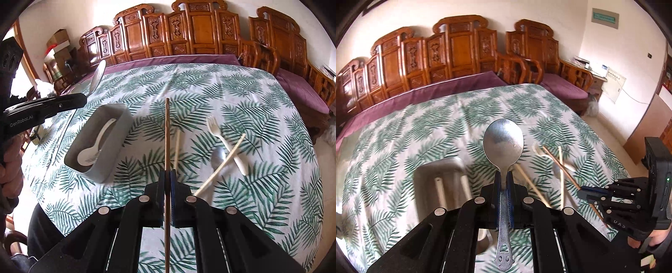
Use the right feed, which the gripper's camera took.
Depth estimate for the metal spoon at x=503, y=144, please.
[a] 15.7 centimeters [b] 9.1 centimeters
[a]

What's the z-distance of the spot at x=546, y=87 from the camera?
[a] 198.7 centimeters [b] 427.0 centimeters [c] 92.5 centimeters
[c]

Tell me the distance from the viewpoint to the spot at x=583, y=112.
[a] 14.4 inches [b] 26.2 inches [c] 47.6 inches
[c]

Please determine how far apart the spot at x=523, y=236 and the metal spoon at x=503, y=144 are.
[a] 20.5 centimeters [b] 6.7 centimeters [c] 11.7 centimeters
[a]

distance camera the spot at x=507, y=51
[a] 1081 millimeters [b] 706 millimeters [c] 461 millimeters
[a]

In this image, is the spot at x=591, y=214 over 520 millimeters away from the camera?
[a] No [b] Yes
[a]

